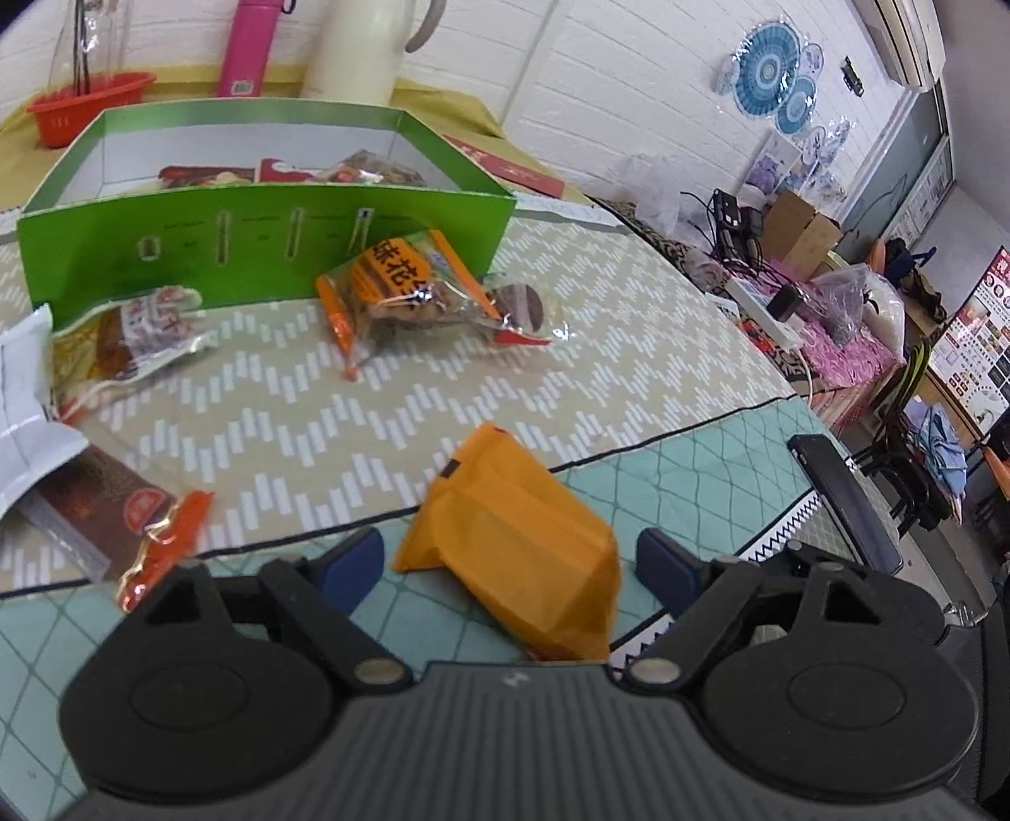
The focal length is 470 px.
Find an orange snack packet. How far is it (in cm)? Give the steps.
Location: (514, 553)
Opposite edges: (428, 488), (616, 603)
Apparent size = √((616 − 428)² + (603 − 488)²) = 220 px
Actual size ≈ 7.8 cm
Distance from the camera = focal length × actual size / apparent size = 470 × 7.8 / 220 = 16.7 cm
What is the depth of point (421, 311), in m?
0.206
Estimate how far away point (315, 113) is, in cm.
30.9
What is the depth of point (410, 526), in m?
0.163
